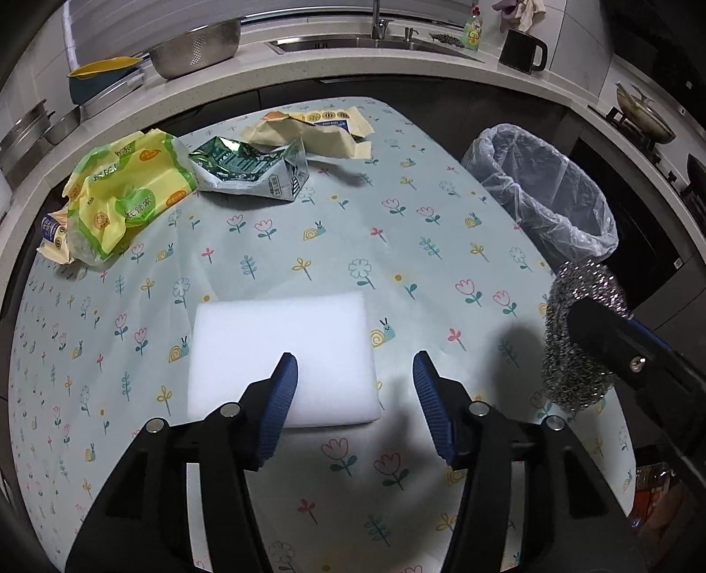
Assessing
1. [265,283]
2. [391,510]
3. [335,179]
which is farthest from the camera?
[335,179]

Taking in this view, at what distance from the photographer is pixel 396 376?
0.500 feet

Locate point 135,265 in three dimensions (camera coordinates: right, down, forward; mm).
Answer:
(-203, -19, 193)

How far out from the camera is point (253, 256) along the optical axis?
196 mm

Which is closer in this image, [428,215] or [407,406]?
[407,406]

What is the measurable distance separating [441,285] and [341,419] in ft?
0.371

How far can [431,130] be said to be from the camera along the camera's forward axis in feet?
1.924

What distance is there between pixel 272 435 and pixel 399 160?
0.905ft

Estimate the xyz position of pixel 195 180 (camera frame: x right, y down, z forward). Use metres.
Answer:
(-0.155, -0.104, 0.220)

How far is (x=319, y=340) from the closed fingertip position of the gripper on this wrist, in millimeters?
22

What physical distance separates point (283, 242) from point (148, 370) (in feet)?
0.469

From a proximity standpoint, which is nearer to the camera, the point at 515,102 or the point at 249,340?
the point at 249,340

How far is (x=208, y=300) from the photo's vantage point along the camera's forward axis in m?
0.176

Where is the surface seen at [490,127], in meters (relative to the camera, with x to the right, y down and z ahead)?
(0.396, -0.464, 0.621)

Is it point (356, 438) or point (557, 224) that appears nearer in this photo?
point (356, 438)

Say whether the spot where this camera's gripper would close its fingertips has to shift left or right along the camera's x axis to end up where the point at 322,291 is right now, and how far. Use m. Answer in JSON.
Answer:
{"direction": "left", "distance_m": 0.021}

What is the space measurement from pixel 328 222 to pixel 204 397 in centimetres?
15.7

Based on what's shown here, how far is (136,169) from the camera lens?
0.645 feet

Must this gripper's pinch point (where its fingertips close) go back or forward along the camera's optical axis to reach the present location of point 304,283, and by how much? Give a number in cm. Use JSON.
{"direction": "forward", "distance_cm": 5.4}

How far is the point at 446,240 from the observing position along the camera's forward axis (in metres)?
0.208

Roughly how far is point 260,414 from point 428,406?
0.202 ft

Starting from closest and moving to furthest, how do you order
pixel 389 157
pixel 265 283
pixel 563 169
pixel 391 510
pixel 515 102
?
pixel 391 510
pixel 265 283
pixel 389 157
pixel 563 169
pixel 515 102

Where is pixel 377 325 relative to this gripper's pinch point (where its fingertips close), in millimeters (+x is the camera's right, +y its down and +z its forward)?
(15, -10, 39)

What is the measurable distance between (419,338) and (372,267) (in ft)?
0.198

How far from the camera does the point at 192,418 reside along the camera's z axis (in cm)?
11.8

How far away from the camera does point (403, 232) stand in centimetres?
21.1

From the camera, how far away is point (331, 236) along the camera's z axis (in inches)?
8.15
